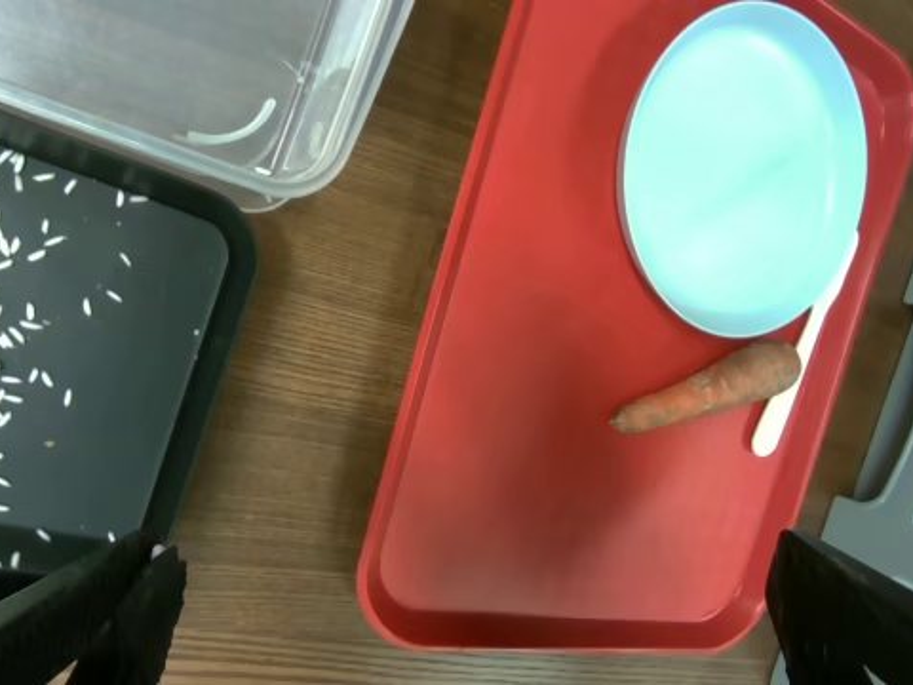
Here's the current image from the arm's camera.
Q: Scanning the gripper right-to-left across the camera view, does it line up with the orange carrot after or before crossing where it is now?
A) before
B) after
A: A)
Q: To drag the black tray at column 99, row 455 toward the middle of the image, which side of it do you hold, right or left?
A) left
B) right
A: B)
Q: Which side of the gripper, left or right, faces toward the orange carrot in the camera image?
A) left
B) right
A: B)
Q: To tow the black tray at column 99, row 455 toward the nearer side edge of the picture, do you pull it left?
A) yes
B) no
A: A)
